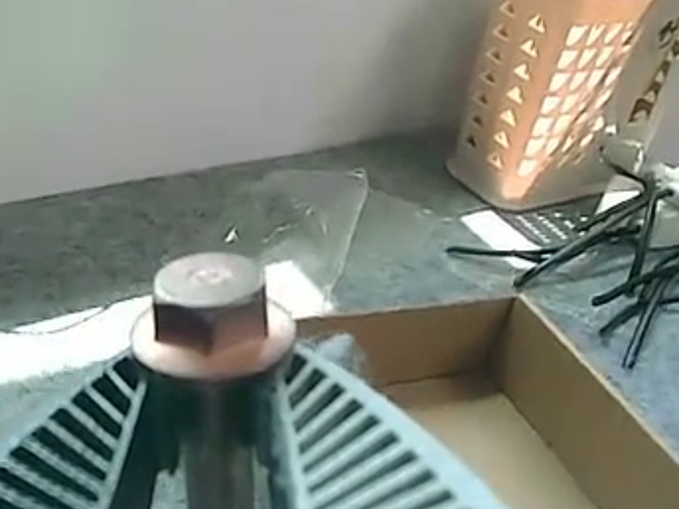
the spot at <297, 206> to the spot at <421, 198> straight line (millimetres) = 113
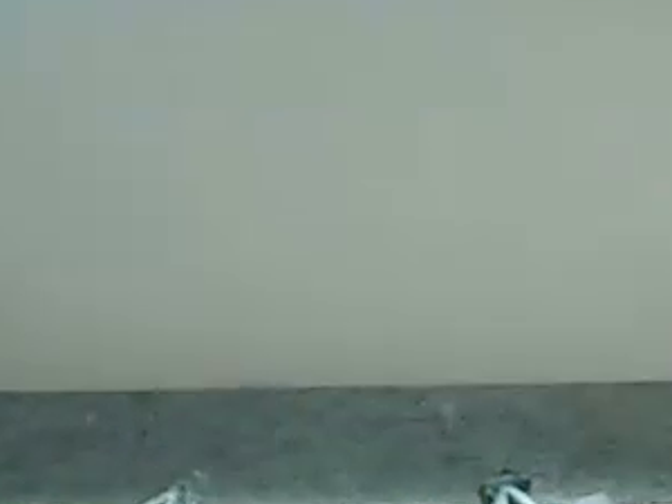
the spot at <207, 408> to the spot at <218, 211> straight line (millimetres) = 99
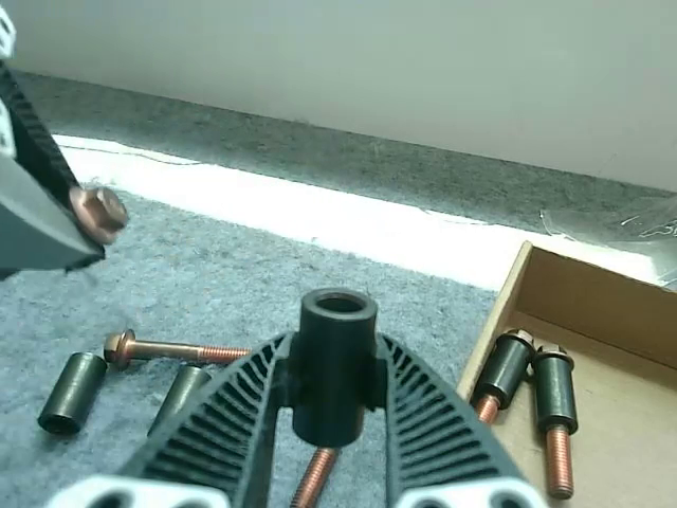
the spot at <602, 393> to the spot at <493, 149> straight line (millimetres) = 262
